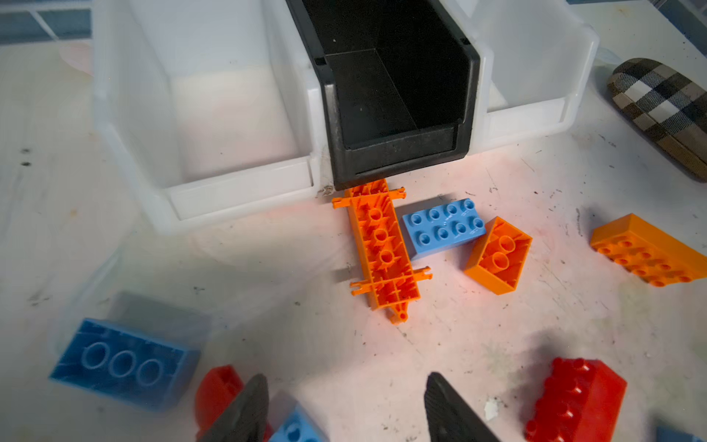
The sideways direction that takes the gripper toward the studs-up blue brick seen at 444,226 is right.
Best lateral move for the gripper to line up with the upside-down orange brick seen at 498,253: right.
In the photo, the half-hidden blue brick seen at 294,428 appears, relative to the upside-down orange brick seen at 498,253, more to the left.
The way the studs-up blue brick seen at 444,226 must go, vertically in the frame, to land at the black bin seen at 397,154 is up.
